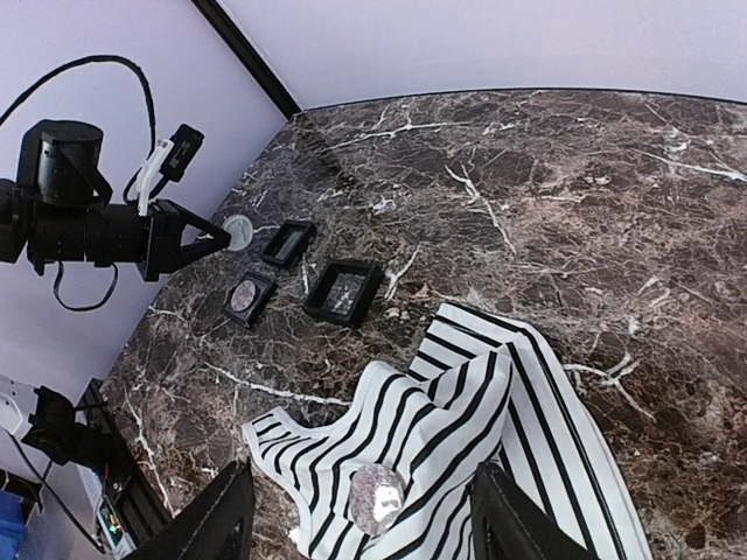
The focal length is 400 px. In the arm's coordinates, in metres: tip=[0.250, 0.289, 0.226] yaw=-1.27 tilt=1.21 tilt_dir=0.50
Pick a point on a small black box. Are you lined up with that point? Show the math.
Small black box: at (341, 298)
Where the gripper would land if lowered straight down: (500, 526)
Error right in the image ≈ -0.131 m
Error up in the image ≈ 0.250 m
Image right, in the arm's axes = (cos(yaw), sin(yaw)) = (cos(-1.27), sin(-1.27)) = (0.296, -0.955)
Image up, in the arm's axes = (-sin(yaw), cos(yaw)) = (0.955, 0.296)
Move = error right × image right + error up × image up = -0.131 × (0.296, -0.955) + 0.250 × (0.955, 0.296) = (0.200, 0.199) m
New position = tip + move = (0.250, 0.289) + (0.200, 0.199) = (0.450, 0.488) m
Distance to move = √(0.200² + 0.199²) = 0.282 m
Lined up (within 0.02 m)? 0.282 ≥ 0.02, so no
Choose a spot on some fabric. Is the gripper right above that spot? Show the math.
Fabric: at (483, 393)
Where the gripper would land if lowered straight down: (500, 526)
Error right in the image ≈ 0.012 m (measured parallel to the ground, though from here the point appears left of the landing spot)
Error up in the image ≈ 0.079 m
Image right, in the arm's axes = (cos(yaw), sin(yaw)) = (cos(-1.27), sin(-1.27)) = (0.296, -0.955)
Image up, in the arm's axes = (-sin(yaw), cos(yaw)) = (0.955, 0.296)
Move = error right × image right + error up × image up = 0.012 × (0.296, -0.955) + 0.079 × (0.955, 0.296) = (0.079, 0.012) m
New position = tip + move = (0.250, 0.289) + (0.079, 0.012) = (0.329, 0.301) m
Distance to move = √(0.079² + 0.012²) = 0.080 m
Lined up (within 0.02 m)? 0.080 ≥ 0.02, so no
